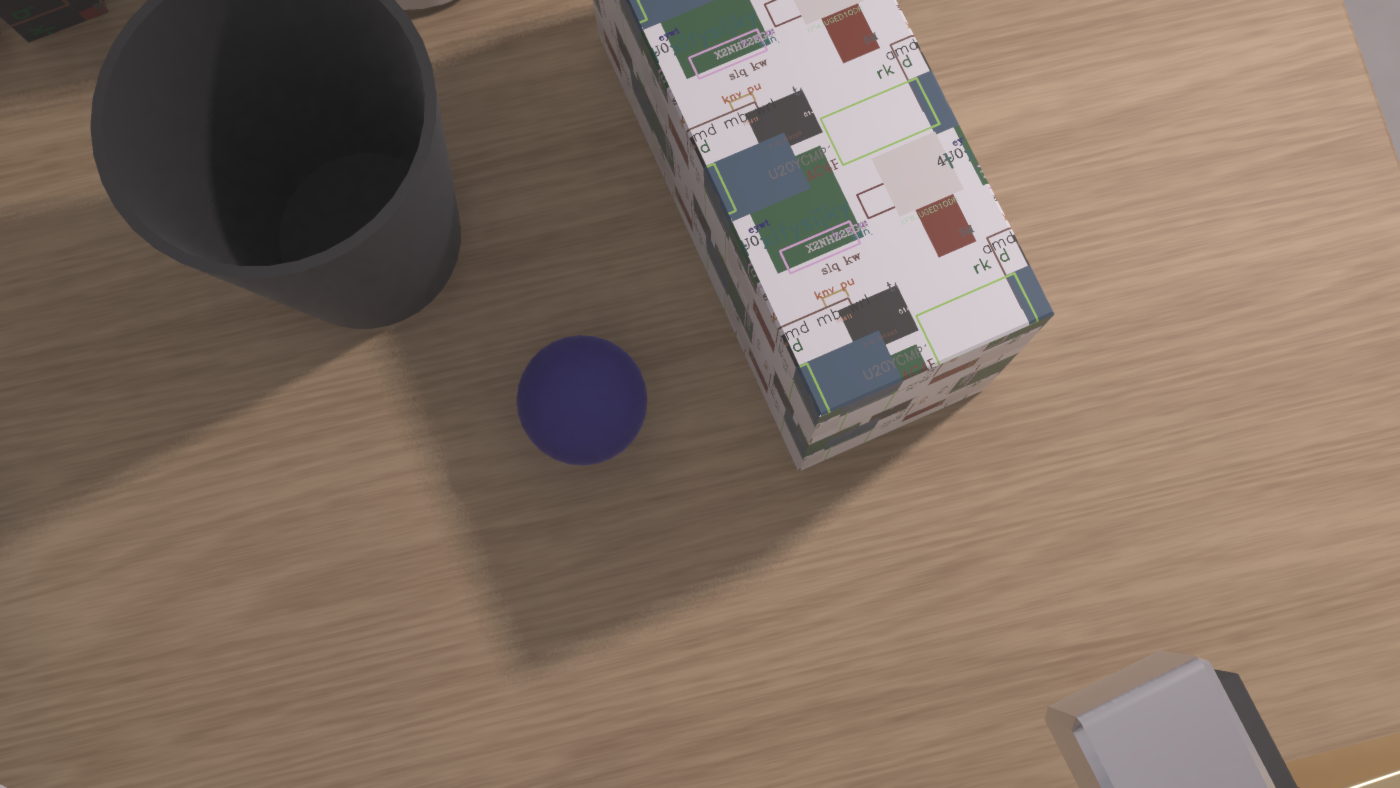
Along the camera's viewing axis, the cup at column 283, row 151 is 44.7 cm out.
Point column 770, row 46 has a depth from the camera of 37.0 cm.
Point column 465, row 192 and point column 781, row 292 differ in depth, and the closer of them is point column 781, row 292.
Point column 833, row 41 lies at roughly 37.0 cm from the camera.
